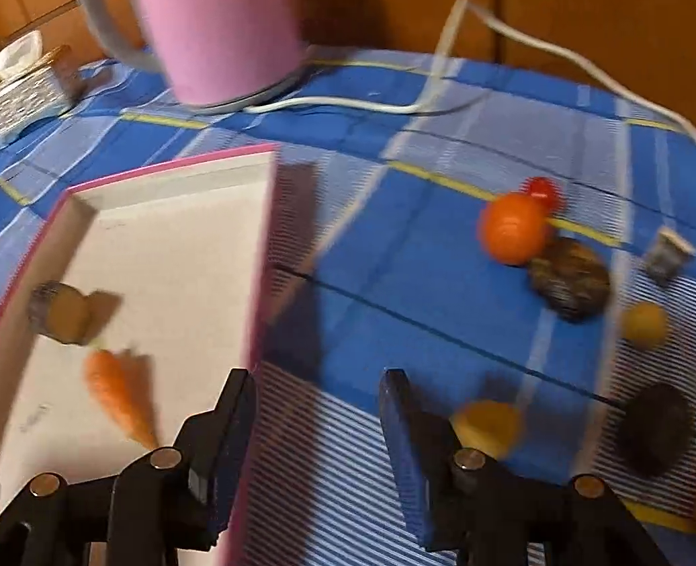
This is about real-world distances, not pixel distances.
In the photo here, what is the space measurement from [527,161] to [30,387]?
1.204ft

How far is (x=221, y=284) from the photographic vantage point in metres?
0.225

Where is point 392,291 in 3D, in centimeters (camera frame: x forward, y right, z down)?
(21.5, 2.3, 0.4)

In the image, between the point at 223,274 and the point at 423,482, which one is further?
the point at 223,274

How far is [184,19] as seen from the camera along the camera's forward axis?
0.287 m

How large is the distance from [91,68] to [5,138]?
0.797 feet

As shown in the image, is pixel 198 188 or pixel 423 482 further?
pixel 198 188

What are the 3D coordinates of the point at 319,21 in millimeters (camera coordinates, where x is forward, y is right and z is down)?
(439, -30, -325)

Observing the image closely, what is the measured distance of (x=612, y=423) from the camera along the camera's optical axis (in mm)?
157

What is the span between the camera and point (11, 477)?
15.4cm

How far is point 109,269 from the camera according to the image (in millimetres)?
246

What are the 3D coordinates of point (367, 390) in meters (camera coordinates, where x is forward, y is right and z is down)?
(0.183, 0.009, 0.048)

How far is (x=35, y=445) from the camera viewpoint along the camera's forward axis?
16.7 cm

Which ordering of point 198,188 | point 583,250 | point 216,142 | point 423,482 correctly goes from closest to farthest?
point 423,482 → point 583,250 → point 198,188 → point 216,142

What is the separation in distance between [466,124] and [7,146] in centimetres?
71.3

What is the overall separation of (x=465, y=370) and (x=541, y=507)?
120 mm

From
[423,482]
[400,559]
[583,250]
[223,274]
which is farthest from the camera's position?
[223,274]

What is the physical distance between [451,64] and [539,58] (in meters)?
0.099

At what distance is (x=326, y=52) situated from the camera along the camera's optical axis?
421mm

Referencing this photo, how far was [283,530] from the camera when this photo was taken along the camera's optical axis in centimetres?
14.4

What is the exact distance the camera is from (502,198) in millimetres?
207

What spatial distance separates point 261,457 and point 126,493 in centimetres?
11.1

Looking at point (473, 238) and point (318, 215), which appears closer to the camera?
point (473, 238)
